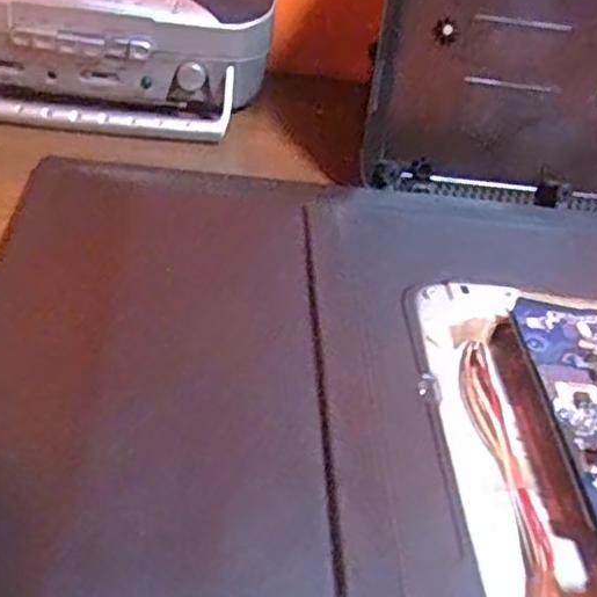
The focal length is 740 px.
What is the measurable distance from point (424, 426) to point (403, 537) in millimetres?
59

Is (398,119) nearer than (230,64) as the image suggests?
No

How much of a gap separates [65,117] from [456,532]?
1.304ft

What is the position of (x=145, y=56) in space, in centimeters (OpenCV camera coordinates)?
(-11.1, -17.6, 53.4)

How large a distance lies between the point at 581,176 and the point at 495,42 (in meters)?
0.137

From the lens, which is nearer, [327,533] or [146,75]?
[327,533]

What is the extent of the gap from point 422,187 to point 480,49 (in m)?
0.108

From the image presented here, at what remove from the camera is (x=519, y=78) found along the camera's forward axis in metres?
0.545

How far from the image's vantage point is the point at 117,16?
1.687 feet

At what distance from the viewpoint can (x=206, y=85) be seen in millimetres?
559

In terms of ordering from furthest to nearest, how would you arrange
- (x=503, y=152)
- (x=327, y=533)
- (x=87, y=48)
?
(x=503, y=152)
(x=87, y=48)
(x=327, y=533)

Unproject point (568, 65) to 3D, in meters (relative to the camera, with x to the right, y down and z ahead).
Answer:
(0.193, -0.167, 0.530)

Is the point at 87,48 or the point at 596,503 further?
the point at 87,48

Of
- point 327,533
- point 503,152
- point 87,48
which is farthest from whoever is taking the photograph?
point 503,152

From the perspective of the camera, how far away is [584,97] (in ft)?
1.770

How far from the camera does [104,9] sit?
1.679 ft

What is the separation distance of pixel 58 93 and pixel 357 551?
1.390 ft

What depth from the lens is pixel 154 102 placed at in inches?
22.14

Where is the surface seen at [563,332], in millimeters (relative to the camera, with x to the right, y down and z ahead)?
(130, 16, 367)

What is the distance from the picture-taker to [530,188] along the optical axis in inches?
21.62

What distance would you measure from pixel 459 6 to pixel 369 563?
0.408 meters

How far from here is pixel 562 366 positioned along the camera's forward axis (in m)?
0.349

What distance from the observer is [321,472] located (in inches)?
11.62
